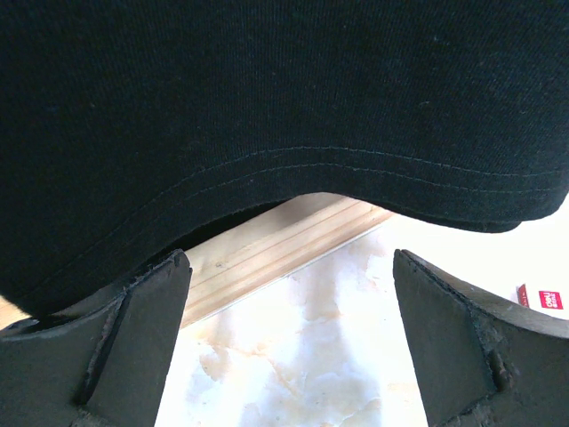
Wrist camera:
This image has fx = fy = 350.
**How far is the red-and-white box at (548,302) from where the picture was taken? Answer in a sentence.**
The range from the camera to the red-and-white box is 18.9 cm.

**how far sideways is the red-and-white box from the tool tip
Answer in a sentence.**
Lining my fingers up with the red-and-white box takes a sideways move of 14.2 cm right.

